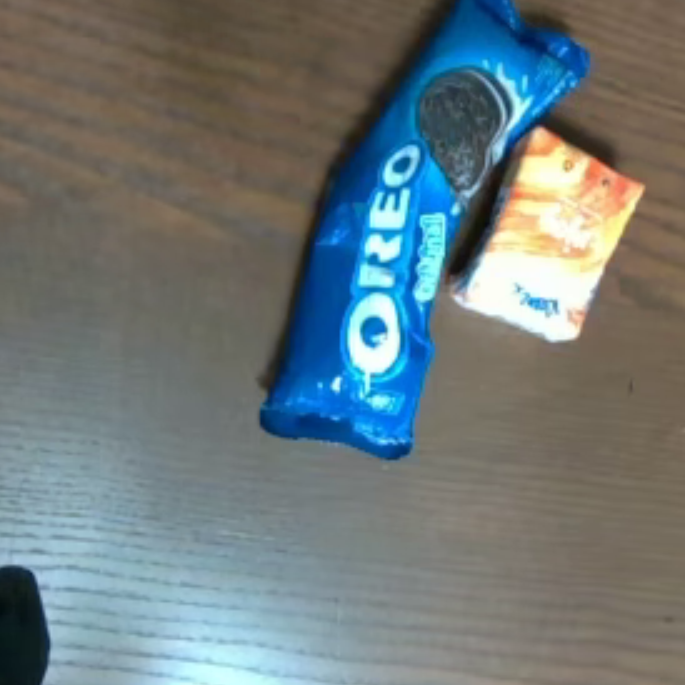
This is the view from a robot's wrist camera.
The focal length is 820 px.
Input: In a top-bottom mirrored copy of this photo, which side shows the orange packet at pixel (566, 201), left or right?
Output: right
Input: Rejecting the object shown lower in the frame, which of the orange packet at pixel (566, 201) or the blue Oreo pack at pixel (496, 73) would be chosen?
Output: the blue Oreo pack
